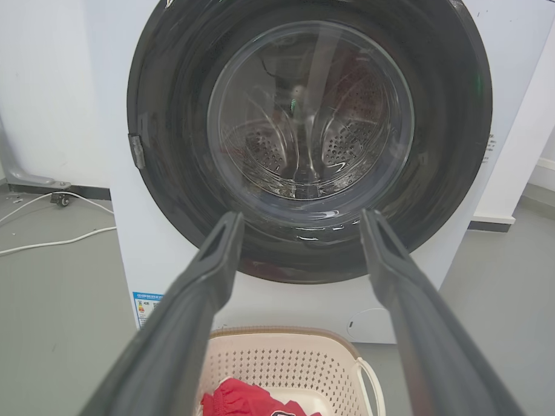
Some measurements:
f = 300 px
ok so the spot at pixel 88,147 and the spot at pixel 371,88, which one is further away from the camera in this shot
The spot at pixel 88,147.
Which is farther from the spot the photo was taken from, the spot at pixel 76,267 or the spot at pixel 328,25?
The spot at pixel 76,267 is the farther one.
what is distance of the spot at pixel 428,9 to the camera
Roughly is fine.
I'd estimate 31 cm.
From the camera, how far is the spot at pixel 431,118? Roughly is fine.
It's 39 cm away.
